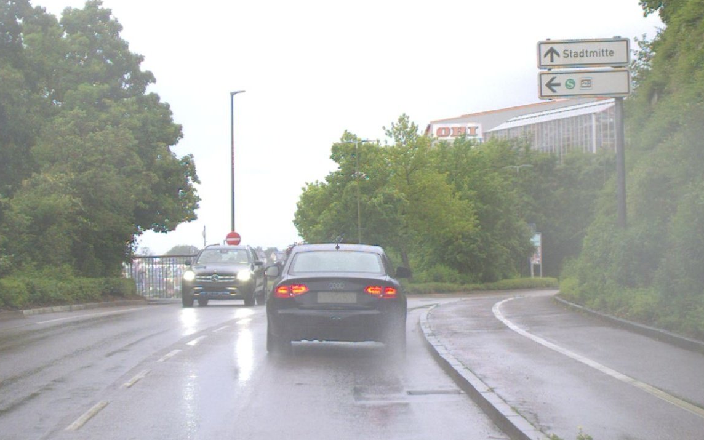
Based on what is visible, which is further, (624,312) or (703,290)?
(624,312)

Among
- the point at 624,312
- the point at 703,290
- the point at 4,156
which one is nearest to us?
the point at 703,290

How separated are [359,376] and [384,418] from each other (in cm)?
60

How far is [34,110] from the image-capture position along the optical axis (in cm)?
3680

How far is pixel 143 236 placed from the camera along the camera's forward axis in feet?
212

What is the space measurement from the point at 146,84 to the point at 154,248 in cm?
545

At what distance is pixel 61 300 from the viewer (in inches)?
1790

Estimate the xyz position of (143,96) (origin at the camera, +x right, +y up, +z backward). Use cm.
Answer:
(-631, 370, -6371)

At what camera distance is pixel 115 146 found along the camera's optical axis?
5465 centimetres

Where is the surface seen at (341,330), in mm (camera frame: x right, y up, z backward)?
(-123, -1322, -25309)

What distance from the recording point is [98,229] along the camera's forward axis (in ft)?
179

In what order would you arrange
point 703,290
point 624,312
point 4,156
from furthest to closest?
point 4,156, point 624,312, point 703,290

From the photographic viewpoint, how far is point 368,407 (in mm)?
25345

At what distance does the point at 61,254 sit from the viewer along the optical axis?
1974 inches

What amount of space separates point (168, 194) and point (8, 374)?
4032cm

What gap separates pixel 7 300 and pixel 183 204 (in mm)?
23286

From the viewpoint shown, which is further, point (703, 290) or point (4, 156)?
point (4, 156)

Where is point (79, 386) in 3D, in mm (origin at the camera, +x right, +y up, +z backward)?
(-2626, -1592, -20212)

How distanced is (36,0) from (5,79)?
2492mm

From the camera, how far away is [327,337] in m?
25.4

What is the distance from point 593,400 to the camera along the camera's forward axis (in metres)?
17.5

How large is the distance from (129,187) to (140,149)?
6.07 ft
